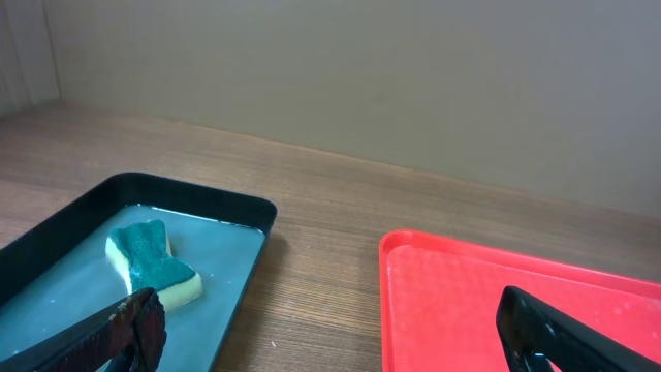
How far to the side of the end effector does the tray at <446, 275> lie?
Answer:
Right: 13.2 cm.
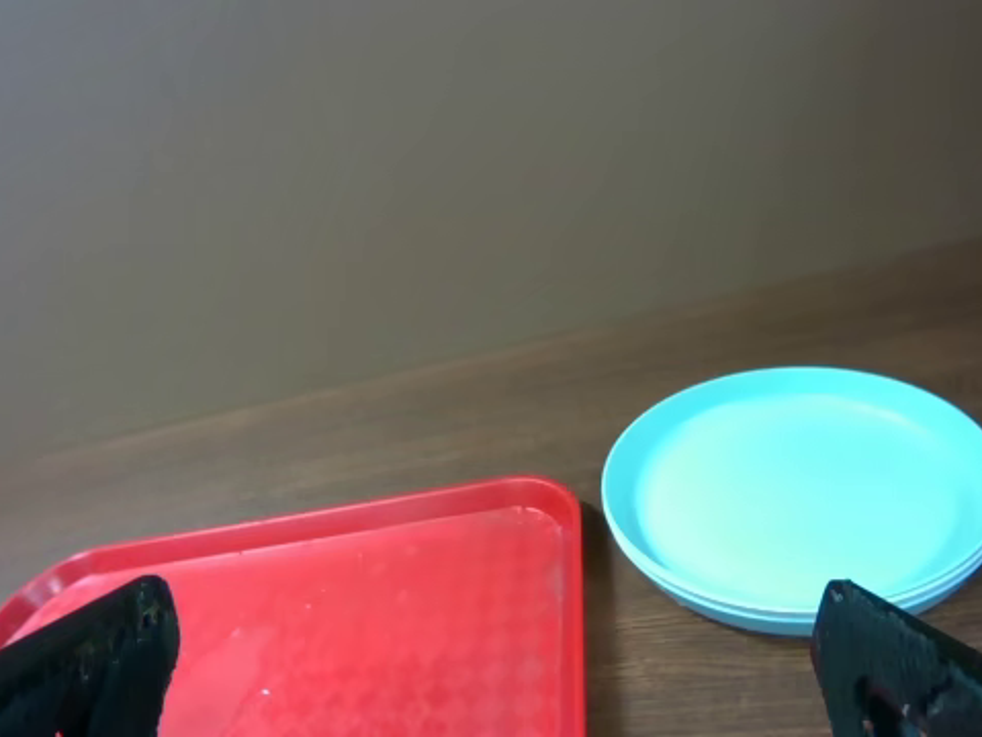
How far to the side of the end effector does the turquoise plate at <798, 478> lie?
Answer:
Right: 16.8 cm.
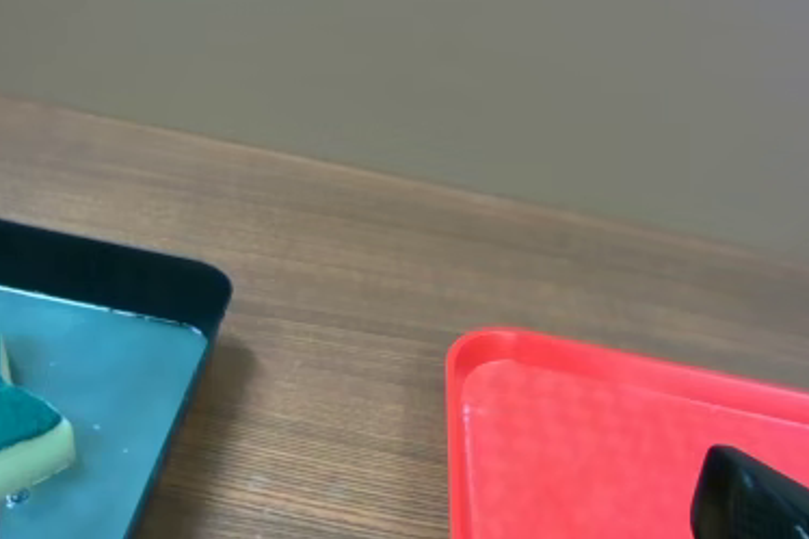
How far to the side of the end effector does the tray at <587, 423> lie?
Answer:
Right: 13.2 cm.
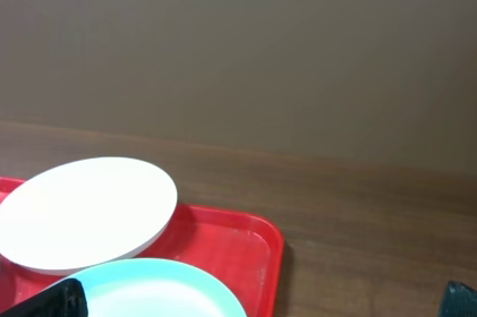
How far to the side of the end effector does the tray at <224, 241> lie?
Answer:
Left: 4.4 cm.
